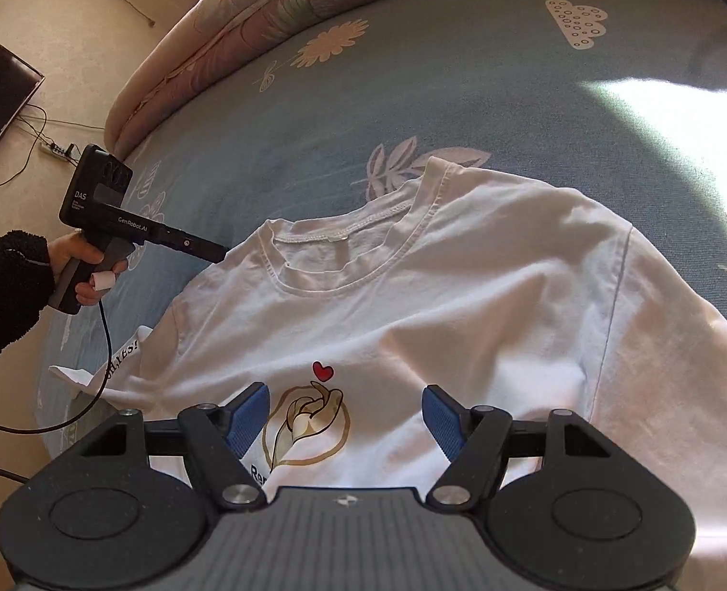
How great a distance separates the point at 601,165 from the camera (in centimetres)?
19.0

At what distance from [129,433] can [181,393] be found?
0.276 meters

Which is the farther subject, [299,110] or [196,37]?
[196,37]

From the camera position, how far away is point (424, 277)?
8.79 inches

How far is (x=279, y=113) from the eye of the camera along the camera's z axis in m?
0.443

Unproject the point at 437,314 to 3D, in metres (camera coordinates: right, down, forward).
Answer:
(0.043, 0.011, 0.205)

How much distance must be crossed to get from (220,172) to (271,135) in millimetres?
97

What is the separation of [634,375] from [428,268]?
5.52 inches

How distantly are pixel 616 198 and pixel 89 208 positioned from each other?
16.79 inches

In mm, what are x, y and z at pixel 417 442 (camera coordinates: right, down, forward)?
(29, 78, 177)

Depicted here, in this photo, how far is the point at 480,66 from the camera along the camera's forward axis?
11.11 inches

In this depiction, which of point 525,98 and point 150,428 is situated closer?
point 150,428

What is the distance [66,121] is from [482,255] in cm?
217.6

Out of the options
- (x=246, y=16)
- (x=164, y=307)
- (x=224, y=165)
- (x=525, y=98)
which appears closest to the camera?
(x=525, y=98)

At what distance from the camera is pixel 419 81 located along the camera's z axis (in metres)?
0.316

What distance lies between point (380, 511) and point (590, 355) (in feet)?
0.500

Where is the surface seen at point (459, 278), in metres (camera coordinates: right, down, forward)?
(0.058, -0.010, 0.209)

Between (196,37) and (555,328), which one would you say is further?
(196,37)

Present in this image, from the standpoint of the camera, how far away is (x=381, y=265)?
0.245 m

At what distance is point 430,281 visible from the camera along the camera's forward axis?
22.0 cm

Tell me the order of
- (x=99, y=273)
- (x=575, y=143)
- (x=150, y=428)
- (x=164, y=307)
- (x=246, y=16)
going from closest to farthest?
1. (x=150, y=428)
2. (x=575, y=143)
3. (x=99, y=273)
4. (x=164, y=307)
5. (x=246, y=16)

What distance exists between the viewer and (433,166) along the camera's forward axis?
0.247 meters

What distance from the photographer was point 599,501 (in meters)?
0.048
